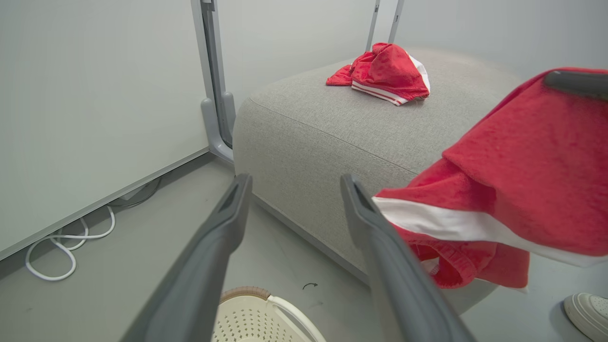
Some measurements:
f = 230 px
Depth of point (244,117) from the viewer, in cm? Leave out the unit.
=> 49.4
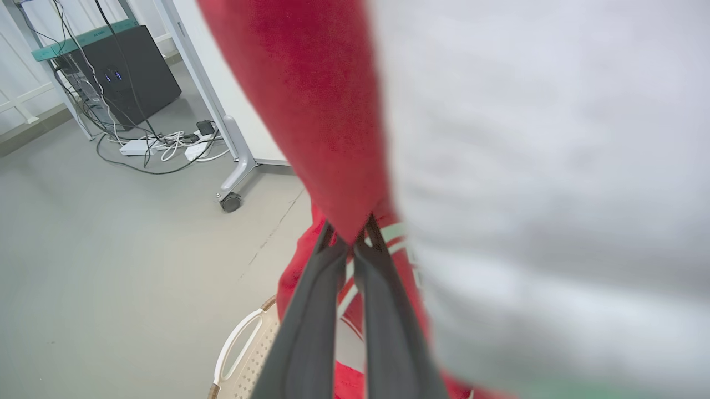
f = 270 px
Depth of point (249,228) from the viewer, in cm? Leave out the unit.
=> 81.7
